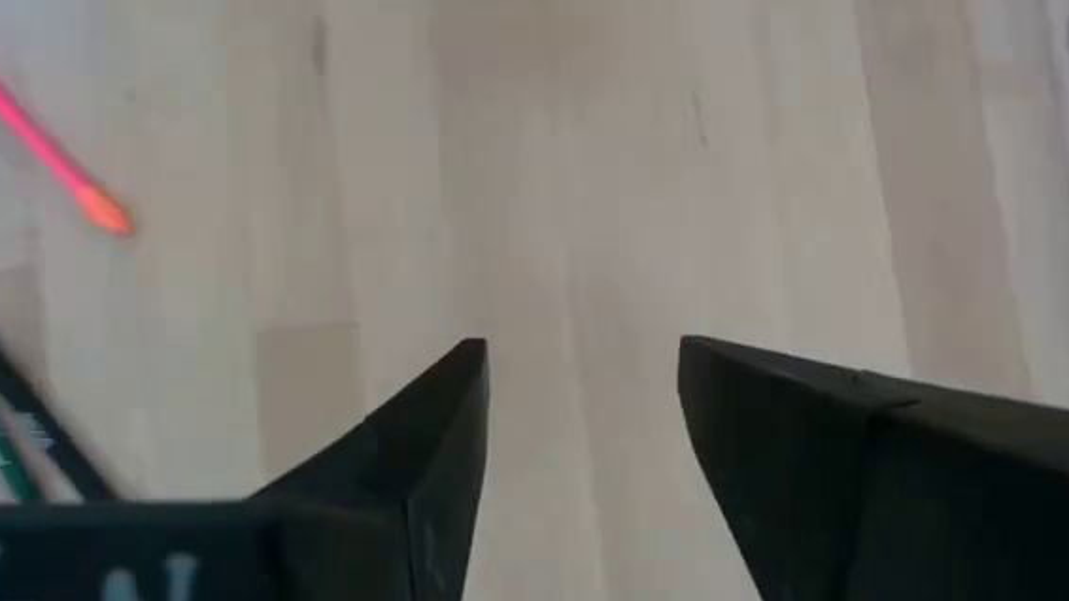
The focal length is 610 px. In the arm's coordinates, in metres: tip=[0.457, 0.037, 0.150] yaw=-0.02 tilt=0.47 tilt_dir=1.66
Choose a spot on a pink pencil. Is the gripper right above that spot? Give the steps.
Pink pencil: pixel (106, 216)
Where the gripper would land: (575, 339)
Offset right in the picture ~ -0.207 m
Offset up in the picture ~ 0.053 m
Picture right, in the arm's axes = (cos(yaw), sin(yaw)) = (cos(-0.02), sin(-0.02)) = (1.000, -0.020)
Picture up, in the arm's axes = (-sin(yaw), cos(yaw)) = (0.020, 1.000)
Move = offset right * picture right + offset up * picture up = -0.207 * (1.000, -0.020) + 0.053 * (0.020, 1.000) = (-0.206, 0.057) m
Goal = tip + move = (0.457, 0.037) + (-0.206, 0.057) = (0.251, 0.094) m
Length of the move = sqrt((-0.206)**2 + 0.057**2) = 0.214 m
Lined up (within 0.02 m)? 0.214 >= 0.02, so no
